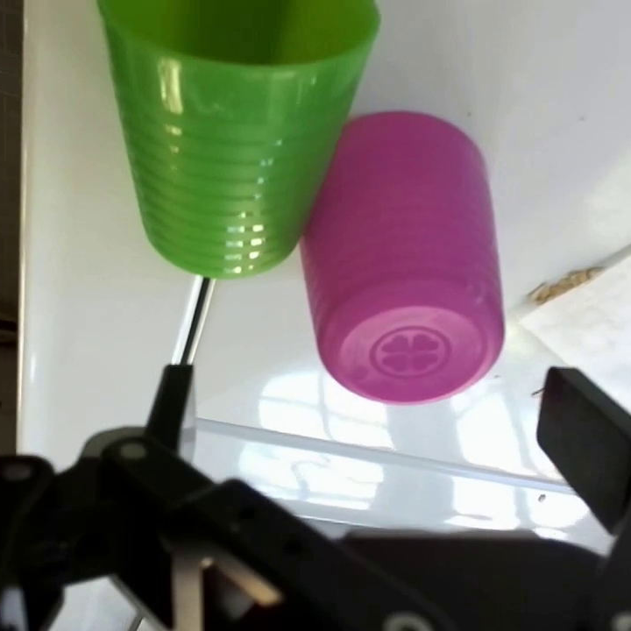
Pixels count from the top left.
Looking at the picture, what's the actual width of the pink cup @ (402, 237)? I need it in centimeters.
6.3
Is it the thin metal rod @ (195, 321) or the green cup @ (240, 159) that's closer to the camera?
green cup
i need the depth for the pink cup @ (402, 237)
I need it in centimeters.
19.6
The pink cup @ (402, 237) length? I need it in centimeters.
10.4
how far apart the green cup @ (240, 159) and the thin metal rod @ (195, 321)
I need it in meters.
0.156
